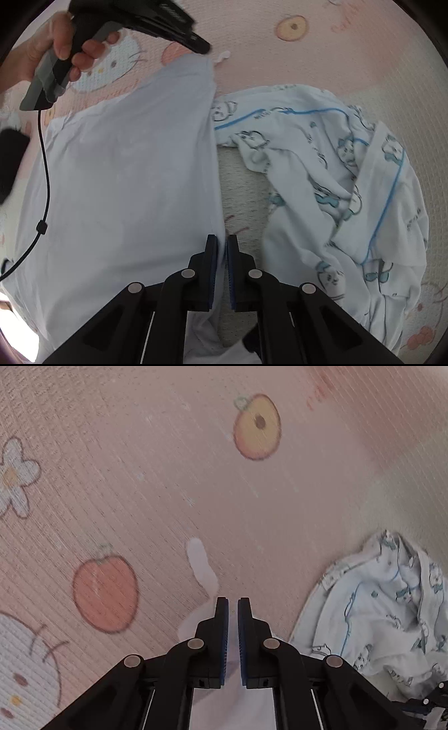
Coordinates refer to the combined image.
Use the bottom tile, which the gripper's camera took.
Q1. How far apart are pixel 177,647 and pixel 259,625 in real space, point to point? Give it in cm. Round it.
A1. 4 cm

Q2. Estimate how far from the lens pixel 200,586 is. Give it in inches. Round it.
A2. 6 in

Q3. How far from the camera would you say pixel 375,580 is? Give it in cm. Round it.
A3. 16 cm

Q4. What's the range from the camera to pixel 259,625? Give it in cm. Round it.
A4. 9 cm

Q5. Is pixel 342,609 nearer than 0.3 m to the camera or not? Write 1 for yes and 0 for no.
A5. 1

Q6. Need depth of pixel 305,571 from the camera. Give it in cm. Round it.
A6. 17 cm

